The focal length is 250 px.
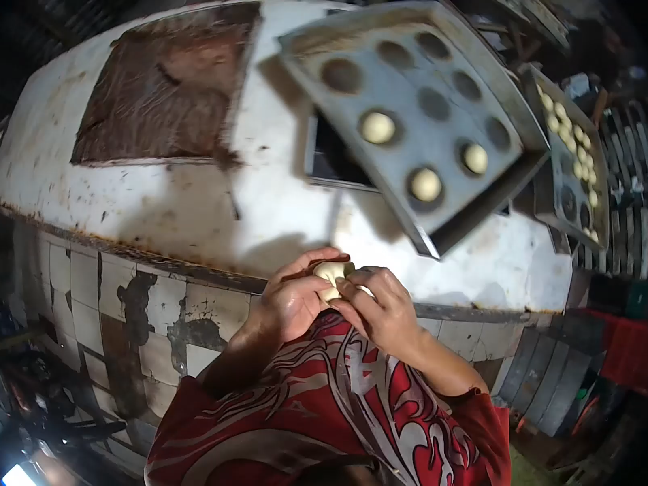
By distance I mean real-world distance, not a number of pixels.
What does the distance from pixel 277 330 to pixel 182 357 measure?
1.420 meters

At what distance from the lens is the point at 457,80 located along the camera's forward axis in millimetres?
375

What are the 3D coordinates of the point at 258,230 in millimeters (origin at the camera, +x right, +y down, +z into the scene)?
(-115, -21, 427)

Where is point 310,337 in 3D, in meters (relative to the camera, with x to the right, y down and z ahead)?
(-0.021, 0.160, 0.400)

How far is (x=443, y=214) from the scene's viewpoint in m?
0.376

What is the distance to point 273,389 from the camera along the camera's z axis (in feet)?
0.813

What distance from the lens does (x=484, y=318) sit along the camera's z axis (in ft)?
1.626

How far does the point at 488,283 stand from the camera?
46.9cm

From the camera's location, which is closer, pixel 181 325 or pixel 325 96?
pixel 325 96

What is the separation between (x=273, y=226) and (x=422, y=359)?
320 millimetres

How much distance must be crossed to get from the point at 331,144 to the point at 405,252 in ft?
0.797

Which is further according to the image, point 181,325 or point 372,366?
point 181,325

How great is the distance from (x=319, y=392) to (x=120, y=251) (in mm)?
489

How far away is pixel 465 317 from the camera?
0.484 m

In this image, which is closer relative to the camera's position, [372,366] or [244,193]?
[372,366]

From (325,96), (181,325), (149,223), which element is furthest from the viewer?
(181,325)

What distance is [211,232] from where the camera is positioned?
414 mm

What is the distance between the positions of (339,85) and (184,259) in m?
0.422

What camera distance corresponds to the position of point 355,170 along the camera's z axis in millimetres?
432

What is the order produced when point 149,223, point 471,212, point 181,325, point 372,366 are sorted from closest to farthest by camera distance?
point 372,366 < point 149,223 < point 471,212 < point 181,325

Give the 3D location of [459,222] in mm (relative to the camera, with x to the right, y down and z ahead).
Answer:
(279, -42, 458)

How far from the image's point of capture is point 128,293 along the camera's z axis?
122.0 cm

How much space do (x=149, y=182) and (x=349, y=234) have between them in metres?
0.416
